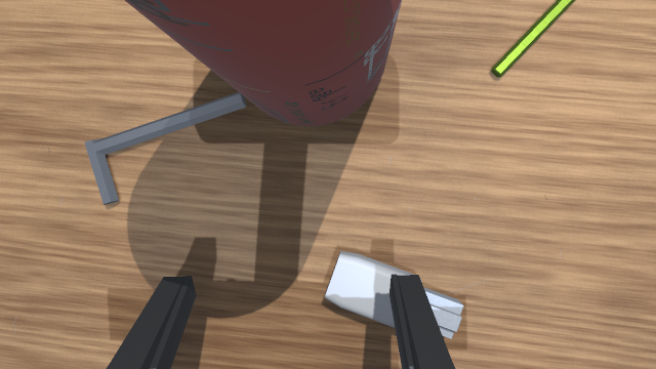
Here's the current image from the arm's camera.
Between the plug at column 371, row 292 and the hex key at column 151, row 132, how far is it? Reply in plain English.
That's roughly 0.093 m.
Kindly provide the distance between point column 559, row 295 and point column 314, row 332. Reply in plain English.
0.085 m or so.
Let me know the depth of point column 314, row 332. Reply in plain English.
Estimated at 0.148 m.
